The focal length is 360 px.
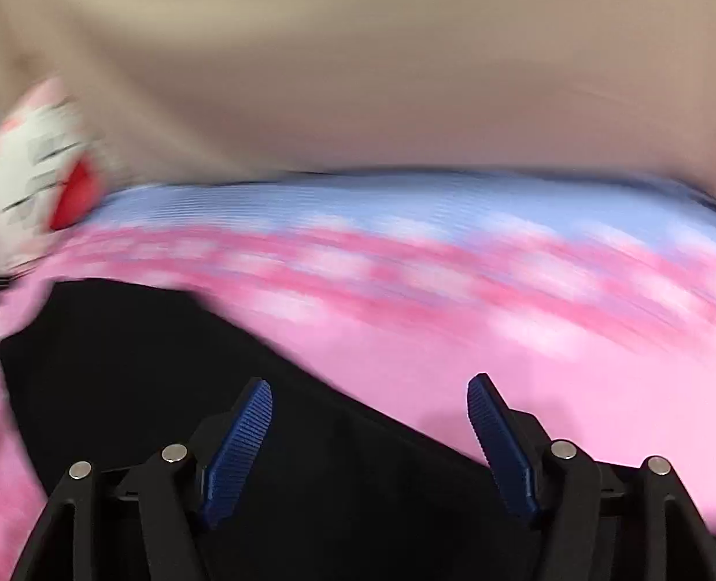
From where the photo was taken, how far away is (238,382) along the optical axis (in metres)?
0.217

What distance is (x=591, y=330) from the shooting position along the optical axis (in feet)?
0.672

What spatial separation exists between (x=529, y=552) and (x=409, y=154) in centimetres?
31.8

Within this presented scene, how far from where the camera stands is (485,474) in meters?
0.157

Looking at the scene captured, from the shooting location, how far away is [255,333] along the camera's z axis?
26.9cm

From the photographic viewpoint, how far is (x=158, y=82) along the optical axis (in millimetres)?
269

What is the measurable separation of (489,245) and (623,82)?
177 mm

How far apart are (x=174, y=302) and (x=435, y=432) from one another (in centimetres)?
23.9

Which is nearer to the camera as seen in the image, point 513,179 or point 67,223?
point 513,179

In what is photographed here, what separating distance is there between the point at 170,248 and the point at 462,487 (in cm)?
40.1

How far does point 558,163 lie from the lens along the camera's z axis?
272 millimetres

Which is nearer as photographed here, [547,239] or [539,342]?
[539,342]

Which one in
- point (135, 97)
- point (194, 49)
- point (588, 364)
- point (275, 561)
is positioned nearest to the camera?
point (275, 561)

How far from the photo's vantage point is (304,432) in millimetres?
189

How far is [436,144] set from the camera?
11.28 inches

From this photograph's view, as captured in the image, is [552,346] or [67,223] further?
[67,223]

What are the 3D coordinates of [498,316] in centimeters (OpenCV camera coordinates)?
(9.7, 1.8, 23.3)

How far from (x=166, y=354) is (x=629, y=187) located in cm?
45.2

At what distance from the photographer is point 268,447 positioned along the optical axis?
18.6 centimetres

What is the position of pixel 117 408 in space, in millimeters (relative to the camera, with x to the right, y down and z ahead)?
(-187, 92, 219)

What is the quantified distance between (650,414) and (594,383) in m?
0.045

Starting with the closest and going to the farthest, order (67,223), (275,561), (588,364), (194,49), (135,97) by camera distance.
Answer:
(275,561)
(588,364)
(194,49)
(135,97)
(67,223)

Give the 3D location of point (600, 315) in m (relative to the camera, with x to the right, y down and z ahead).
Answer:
(0.172, 0.018, 0.210)
